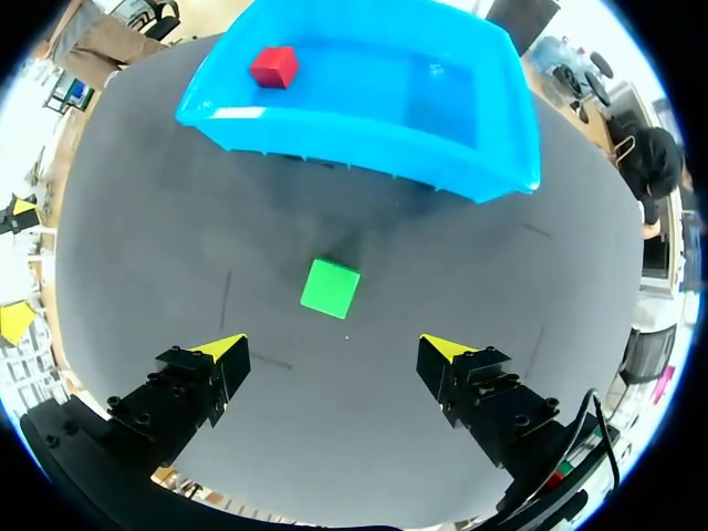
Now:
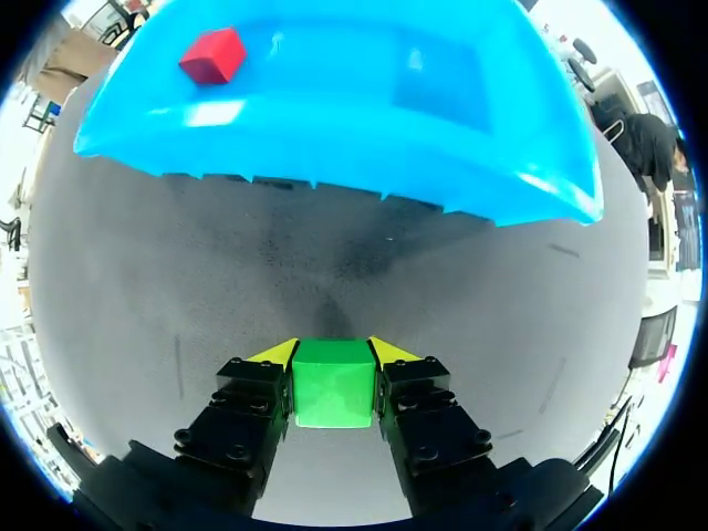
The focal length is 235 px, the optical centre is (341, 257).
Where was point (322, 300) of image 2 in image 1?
[349, 246]
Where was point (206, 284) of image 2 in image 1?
[261, 232]
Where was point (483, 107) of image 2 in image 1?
[476, 119]
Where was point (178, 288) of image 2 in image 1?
[236, 235]
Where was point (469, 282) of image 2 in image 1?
[456, 244]
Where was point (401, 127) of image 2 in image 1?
[401, 134]
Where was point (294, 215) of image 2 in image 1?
[334, 186]
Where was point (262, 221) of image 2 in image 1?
[310, 189]
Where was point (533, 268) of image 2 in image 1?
[511, 242]
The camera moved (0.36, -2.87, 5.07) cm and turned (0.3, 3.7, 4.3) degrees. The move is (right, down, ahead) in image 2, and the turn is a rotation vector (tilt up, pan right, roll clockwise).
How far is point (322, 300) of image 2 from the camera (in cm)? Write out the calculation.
In image 1: (349, 246)
Lens distortion: small
With the camera's turn undone = (349, 246) rotated by (-0.3, -3.7, -4.3) degrees = (333, 247)
Parallax in y = 247 - 300 = -53 px
Pixels from centre = 247 - 257 = -10 px
Depth = (focal length * move down - pixels from centre * move ahead) / parallax = (235 * (-2.87) - (-10) * 5.07) / (-53) = (-674.45 - (-50.7)) / (-53) = -623.75 / (-53) = 11.8 cm
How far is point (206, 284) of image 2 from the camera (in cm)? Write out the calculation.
In image 1: (261, 232)
Lens distortion: too large to triangulate
Depth ≈ 11.7 cm
